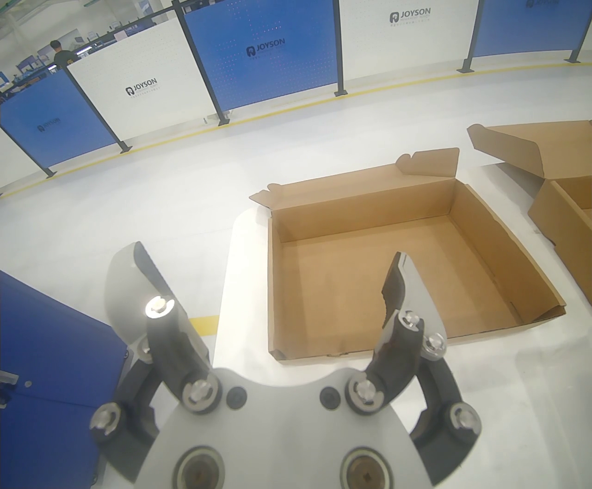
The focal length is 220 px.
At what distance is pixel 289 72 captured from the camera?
7.983 feet

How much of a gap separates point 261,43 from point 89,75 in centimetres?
198.9

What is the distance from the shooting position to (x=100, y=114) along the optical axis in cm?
265.5

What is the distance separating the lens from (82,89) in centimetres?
238.8

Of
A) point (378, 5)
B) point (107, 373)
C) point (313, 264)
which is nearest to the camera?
point (313, 264)

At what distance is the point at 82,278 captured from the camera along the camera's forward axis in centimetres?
156.3

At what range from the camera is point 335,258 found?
374 mm

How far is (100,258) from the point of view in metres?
1.67

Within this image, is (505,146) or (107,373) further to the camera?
(107,373)

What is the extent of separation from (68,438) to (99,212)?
2.01 m

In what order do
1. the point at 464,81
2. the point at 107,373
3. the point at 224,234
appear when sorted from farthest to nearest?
the point at 464,81, the point at 224,234, the point at 107,373

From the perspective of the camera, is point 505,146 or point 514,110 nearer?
point 505,146

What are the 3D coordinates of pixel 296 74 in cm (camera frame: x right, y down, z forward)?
(11.9, -193.5, 245.0)

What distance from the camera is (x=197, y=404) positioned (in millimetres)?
56

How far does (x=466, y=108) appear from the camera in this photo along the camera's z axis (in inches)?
74.14

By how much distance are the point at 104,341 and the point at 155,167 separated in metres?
2.10

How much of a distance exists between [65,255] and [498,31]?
188.17 inches

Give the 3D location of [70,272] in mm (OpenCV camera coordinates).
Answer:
(-1685, 216, 1632)

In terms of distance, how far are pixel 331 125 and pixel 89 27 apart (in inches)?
127.74

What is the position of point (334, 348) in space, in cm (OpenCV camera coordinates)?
(6.3, 13.5, 28.7)

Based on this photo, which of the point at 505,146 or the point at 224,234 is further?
the point at 224,234

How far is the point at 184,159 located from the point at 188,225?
3.724ft

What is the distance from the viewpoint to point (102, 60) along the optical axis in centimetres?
219.0
